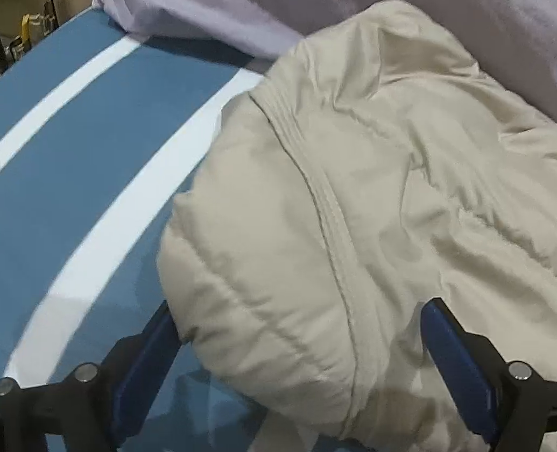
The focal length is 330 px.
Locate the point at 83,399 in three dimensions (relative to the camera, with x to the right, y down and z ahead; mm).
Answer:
(-46, 40, 60)

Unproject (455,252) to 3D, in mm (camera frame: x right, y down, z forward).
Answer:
(78, 12, 131)

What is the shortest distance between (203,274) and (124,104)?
0.181m

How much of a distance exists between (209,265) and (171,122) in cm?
14.7

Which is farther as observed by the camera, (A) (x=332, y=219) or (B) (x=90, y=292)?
(B) (x=90, y=292)

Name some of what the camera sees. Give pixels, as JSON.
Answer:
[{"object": "bed", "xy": [11, 201]}]

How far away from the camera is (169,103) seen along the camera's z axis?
0.217 metres

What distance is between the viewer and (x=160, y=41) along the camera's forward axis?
0.842ft

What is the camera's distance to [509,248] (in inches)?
5.29

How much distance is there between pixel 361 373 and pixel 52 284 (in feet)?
0.539

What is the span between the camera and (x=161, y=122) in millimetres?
208

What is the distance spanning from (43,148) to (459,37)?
1.011ft

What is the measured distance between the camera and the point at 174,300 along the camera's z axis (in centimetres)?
10.1

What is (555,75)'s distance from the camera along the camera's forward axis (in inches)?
6.45

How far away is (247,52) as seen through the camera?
24.0 cm

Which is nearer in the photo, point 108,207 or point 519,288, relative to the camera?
point 519,288

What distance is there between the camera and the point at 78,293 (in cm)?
15.0

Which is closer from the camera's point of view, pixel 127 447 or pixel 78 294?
pixel 127 447
